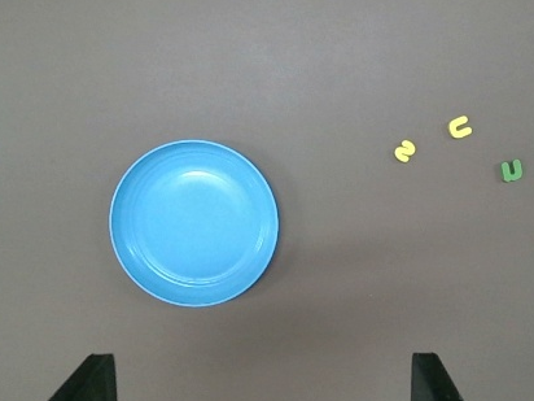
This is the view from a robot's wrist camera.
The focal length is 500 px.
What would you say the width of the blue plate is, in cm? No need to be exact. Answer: 20 centimetres.
